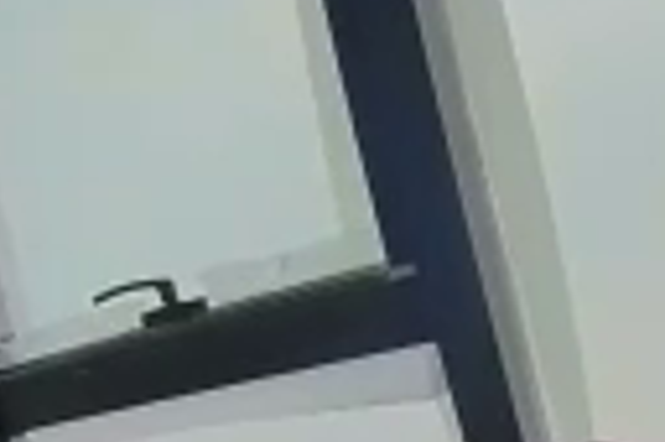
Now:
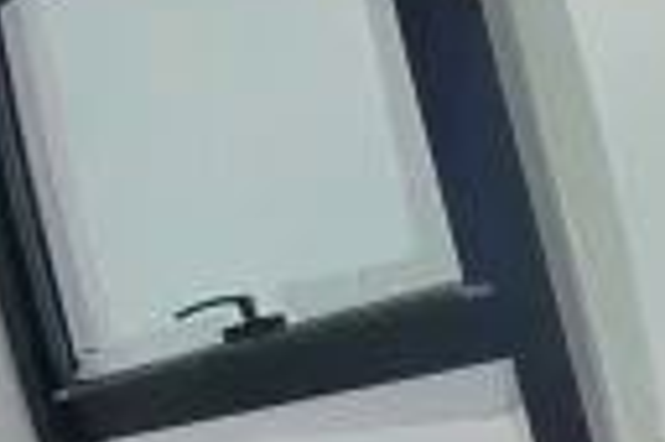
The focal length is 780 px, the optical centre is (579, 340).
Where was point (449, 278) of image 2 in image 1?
[373, 260]
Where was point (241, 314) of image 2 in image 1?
[161, 298]
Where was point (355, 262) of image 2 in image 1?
[278, 246]
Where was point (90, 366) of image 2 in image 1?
[7, 354]
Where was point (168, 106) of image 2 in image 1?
[89, 85]
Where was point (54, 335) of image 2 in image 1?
out of view
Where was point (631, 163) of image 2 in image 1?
[558, 145]
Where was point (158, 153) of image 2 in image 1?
[78, 133]
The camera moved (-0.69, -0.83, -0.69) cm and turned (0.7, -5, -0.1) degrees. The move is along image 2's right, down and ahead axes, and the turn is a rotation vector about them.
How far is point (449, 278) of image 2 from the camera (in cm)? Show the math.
In image 1: (373, 260)
Lens distortion: small
Corrected for the turn = (373, 260) rotated by (-0.7, 5, 0.1) degrees = (445, 271)
Parallax in y = 271 - 278 = -7 px, too small to triangulate
Estimated depth ~ 103.0 cm
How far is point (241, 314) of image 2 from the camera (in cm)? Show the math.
In image 1: (161, 298)
Lens distortion: too large to triangulate
Estimated depth ~ 114.7 cm
